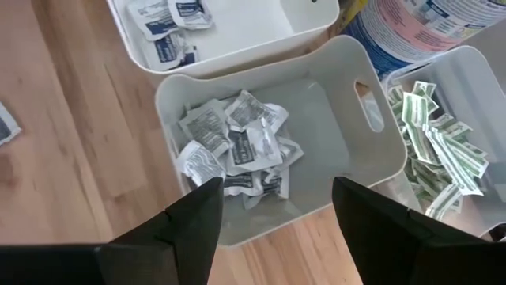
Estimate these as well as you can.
fingertip approach offset of the white bin near (306, 83) = 21 centimeters
fingertip approach offset of the green-and-white strip near (415, 111) = 19 centimeters
side offset from the jaws to the white bin near (306, 83) = right: 5 centimeters
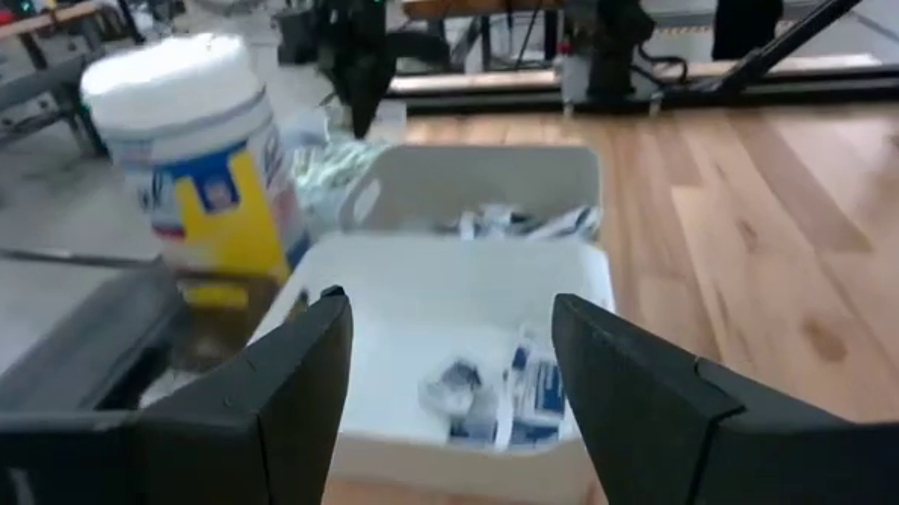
fingertip approach offset of the white plastic bin near (443, 292) = 22 centimeters
